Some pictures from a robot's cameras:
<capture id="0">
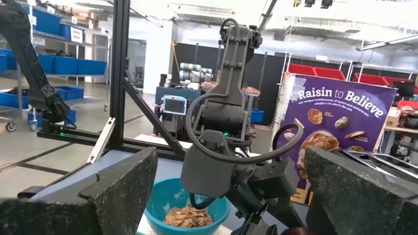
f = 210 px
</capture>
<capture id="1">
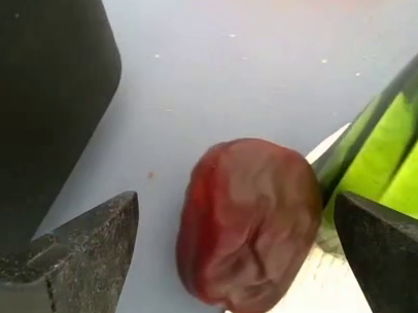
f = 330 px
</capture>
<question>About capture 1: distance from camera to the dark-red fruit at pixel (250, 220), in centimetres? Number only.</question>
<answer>12.5</answer>
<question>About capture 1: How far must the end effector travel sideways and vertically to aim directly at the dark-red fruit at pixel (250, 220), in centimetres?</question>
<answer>0.5 to the right, 1.1 down</answer>
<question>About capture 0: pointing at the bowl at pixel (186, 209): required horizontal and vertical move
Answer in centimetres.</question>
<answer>5.3 to the left, 23.1 down</answer>
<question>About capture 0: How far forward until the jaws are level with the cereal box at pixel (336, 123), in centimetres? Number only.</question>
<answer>32.0</answer>
